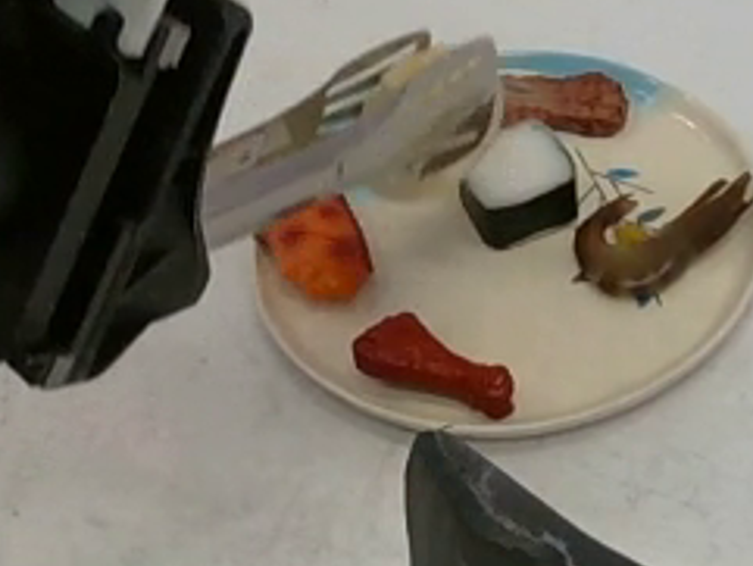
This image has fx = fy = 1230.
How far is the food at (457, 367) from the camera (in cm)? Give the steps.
True size ~ 6.1 cm
Opposite edges: (360, 335), (514, 386)
Apparent size = sqrt((514 - 360)**2 + (386 - 335)**2) = 162 px
Distance = focal length * true size / apparent size = 1230 * 6.1 / 162 = 46.3 cm
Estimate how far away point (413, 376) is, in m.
0.46
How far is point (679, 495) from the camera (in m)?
0.42
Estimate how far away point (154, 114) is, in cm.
26.6
